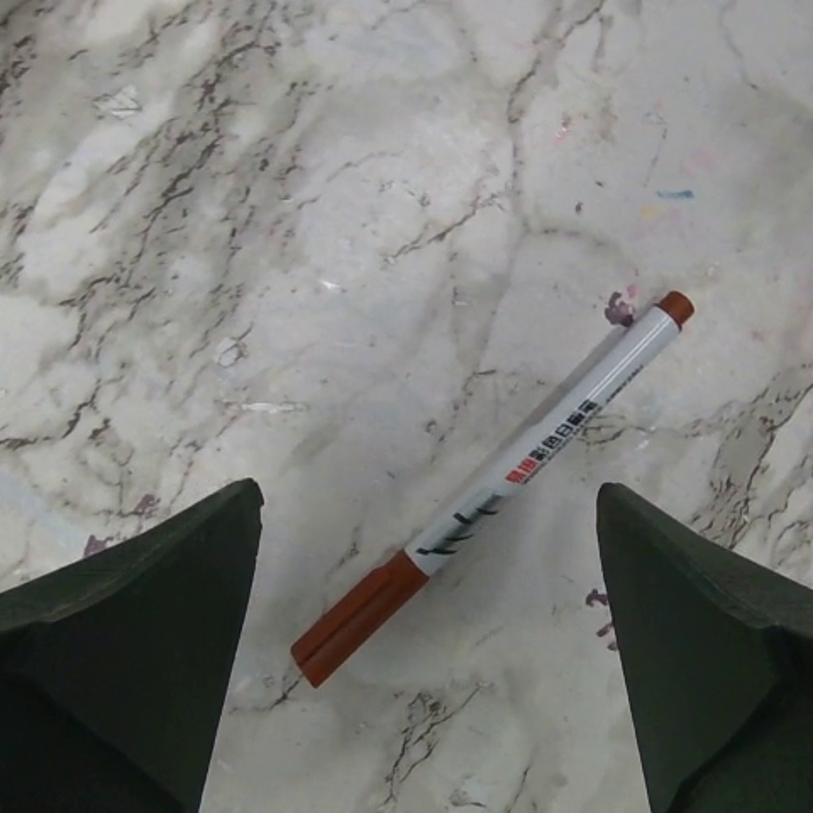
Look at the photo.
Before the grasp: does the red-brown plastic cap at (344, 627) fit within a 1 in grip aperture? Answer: Yes.
